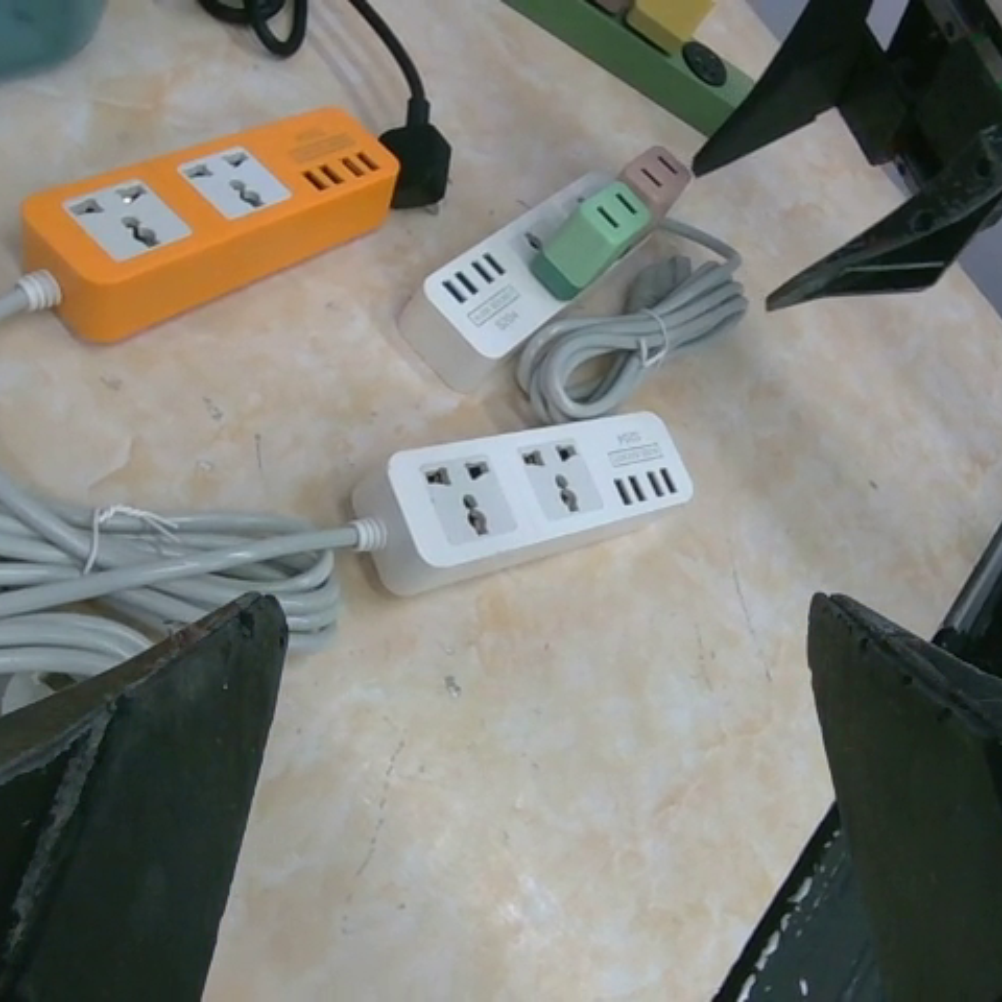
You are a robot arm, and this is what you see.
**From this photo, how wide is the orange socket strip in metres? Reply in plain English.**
The orange socket strip measures 0.06 m across.

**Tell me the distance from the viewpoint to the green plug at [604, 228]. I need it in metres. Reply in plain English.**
The depth at the green plug at [604, 228] is 0.40 m.

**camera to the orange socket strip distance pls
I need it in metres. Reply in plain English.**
The orange socket strip is at a depth of 0.34 m.

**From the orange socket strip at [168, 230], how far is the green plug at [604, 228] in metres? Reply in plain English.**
Taking depth into account, the orange socket strip at [168, 230] and the green plug at [604, 228] are 0.18 m apart.

